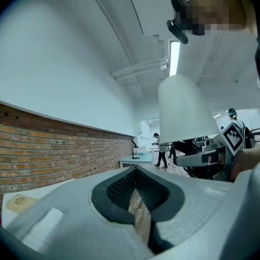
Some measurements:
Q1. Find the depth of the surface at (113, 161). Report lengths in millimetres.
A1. 1637 mm or so.

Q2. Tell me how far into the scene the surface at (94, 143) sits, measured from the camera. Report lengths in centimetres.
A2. It's about 120.3 cm away.

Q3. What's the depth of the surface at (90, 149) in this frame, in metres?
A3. Maybe 1.115 m.

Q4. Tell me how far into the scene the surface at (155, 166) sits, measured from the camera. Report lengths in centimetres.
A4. The surface at (155, 166) sits about 310.1 cm away.

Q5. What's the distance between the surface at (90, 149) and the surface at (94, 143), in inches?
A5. Looks like 4.8 in.

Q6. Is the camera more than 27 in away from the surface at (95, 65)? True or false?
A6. True

